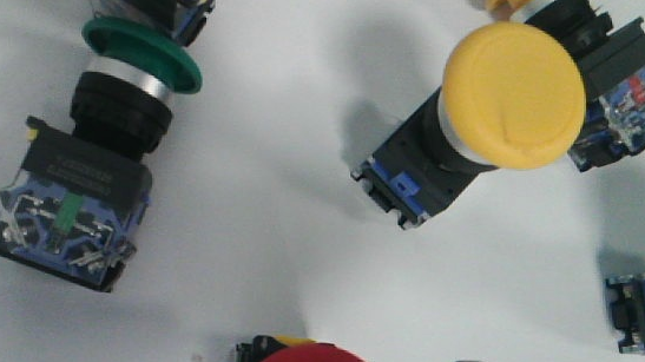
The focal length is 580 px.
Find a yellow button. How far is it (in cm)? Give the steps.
Location: (514, 99)
Edge pixels: (460, 42), (567, 149)
Size in the image = √((567 − 460)² + (149 − 42)²) = 151 px
Real size ≈ 3.9 cm
Distance = focal length × real size / size in the image = 580 × 3.9 / 151 = 15.0 cm
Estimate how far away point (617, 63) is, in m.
0.212
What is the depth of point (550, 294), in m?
0.237
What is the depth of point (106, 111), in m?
0.180
